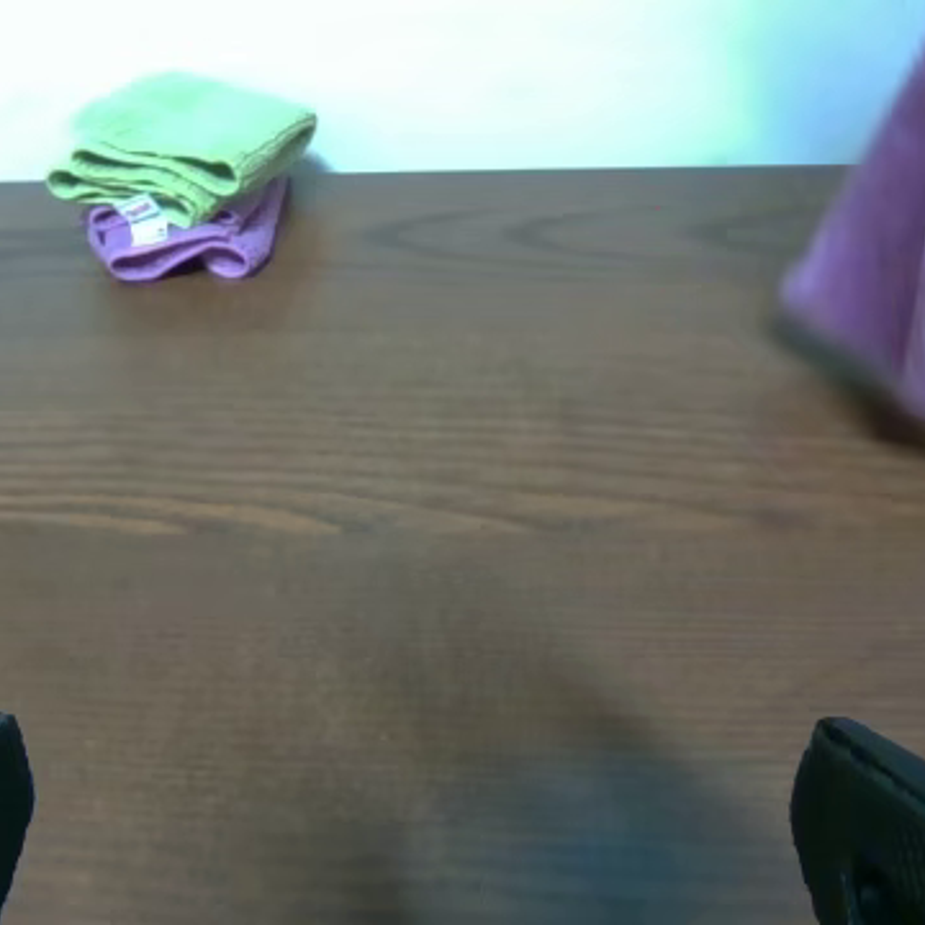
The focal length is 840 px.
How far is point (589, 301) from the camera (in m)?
0.449
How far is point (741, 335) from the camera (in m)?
0.421
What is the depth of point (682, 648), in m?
0.279
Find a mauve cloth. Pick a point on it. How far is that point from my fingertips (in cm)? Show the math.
Where the fingertips would meet: pixel (397, 758), depth ~ 9.5 cm
Mauve cloth: pixel (229, 242), depth ~ 46.2 cm
Forward = object depth - fingertip depth = 46.2 - 9.5 = 36.7 cm
Right of the fingertips ~ -9.7 cm
Down from the fingertips ~ -15.6 cm
Distance = sqrt(forward**2 + right**2 + down**2) = sqrt(36.7**2 + (-9.7)**2 + (-15.6)**2) = 41.0 cm
